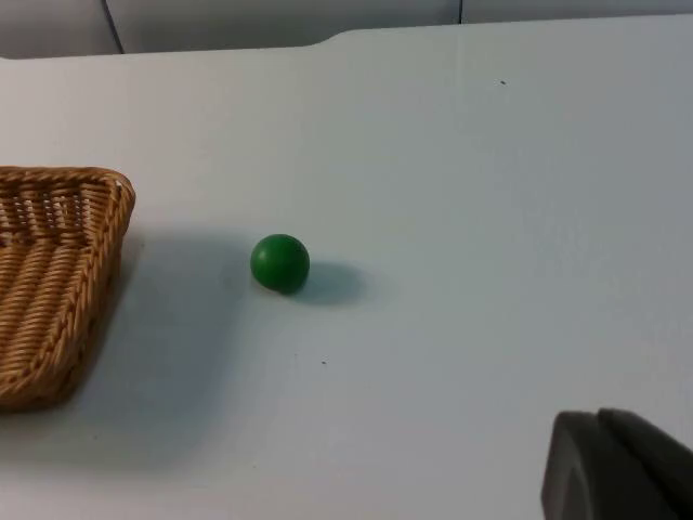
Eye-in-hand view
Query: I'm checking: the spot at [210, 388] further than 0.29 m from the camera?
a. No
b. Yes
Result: b. Yes
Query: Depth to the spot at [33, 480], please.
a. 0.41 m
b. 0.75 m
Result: a. 0.41 m
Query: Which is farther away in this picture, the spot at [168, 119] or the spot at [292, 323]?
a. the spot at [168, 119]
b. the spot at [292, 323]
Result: a. the spot at [168, 119]
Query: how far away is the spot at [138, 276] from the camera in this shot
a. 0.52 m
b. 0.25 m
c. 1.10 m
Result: a. 0.52 m
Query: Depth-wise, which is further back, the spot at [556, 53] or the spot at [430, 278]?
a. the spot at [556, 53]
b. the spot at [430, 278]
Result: a. the spot at [556, 53]
